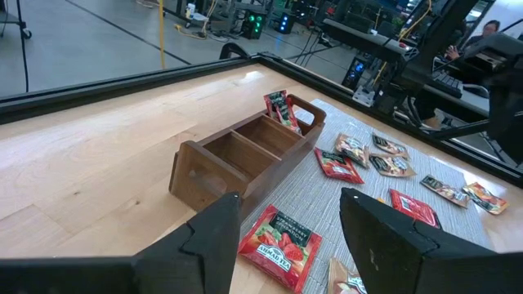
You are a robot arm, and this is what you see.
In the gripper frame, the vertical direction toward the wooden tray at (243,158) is down.
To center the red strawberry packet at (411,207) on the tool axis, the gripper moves 7.9 inches right and 5.9 inches down.
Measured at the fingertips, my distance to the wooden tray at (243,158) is 7.8 inches.
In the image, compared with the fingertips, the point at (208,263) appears lower.
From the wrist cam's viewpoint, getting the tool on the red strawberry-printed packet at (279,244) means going down.
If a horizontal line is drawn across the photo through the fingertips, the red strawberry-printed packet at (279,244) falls below it.
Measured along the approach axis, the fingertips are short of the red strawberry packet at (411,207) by 9.1 inches.
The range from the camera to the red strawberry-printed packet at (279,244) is 9.8 inches.
